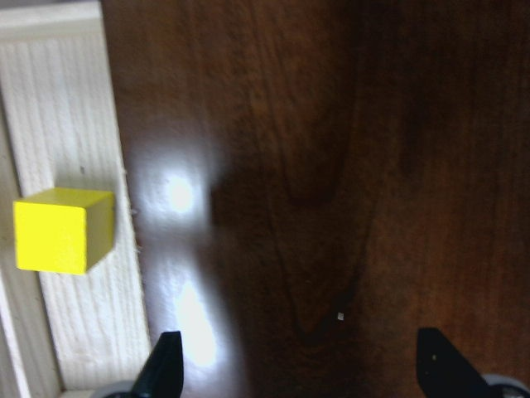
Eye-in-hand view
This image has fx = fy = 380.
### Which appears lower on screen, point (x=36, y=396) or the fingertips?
Point (x=36, y=396).

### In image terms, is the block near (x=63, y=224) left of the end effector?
Yep.

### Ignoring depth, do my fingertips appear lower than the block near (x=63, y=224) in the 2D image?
Yep.

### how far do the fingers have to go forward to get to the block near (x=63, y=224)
107 mm.

